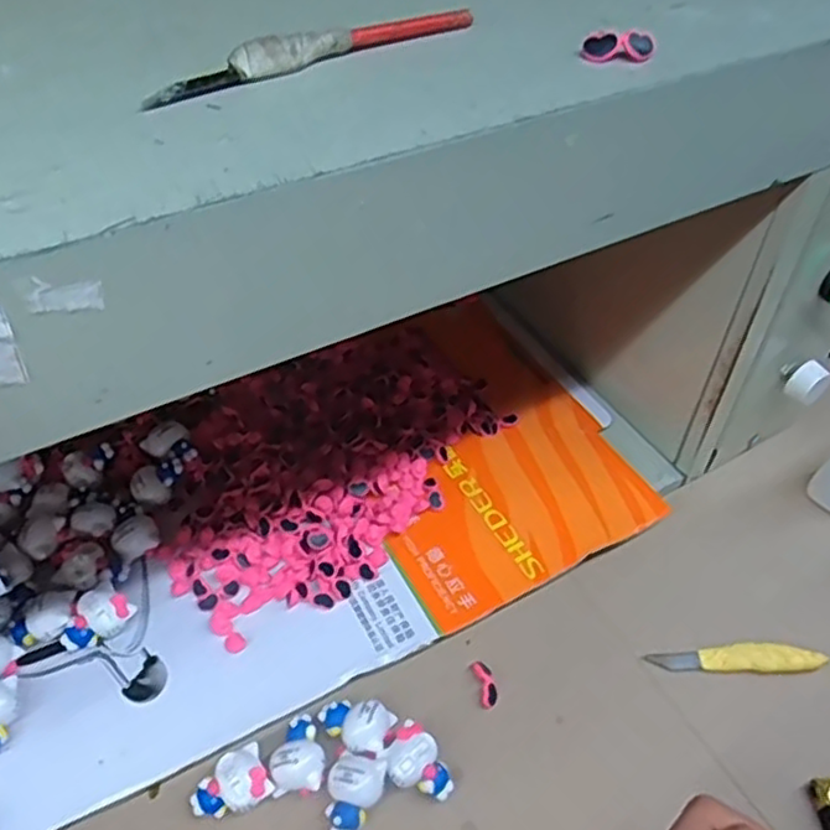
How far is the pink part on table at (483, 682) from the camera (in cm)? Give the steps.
Opposite edges: (477, 661), (491, 708)
Actual size across the line of sight ~ 2.5 cm
Size in the image = sqrt((491 - 477)**2 + (708 - 661)**2) = 49 px
Focal length ~ 790 px
Distance from the camera = focal length * actual size / size in the image = 790 * 2.5 / 49 = 40.3 cm
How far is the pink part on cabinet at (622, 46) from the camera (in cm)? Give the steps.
Opposite edges: (580, 46), (655, 47)
Actual size across the line of sight ~ 2.5 cm
Size in the image = sqrt((655 - 580)**2 + (47 - 46)**2) = 75 px
Distance from the camera = focal length * actual size / size in the image = 790 * 2.5 / 75 = 26.3 cm
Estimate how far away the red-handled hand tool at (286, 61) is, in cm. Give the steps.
Opposite edges: (145, 99), (470, 13)
Actual size across the line of sight ~ 10.9 cm
Size in the image = sqrt((470 - 145)**2 + (99 - 13)**2) = 336 px
Distance from the camera = focal length * actual size / size in the image = 790 * 10.9 / 336 = 25.6 cm
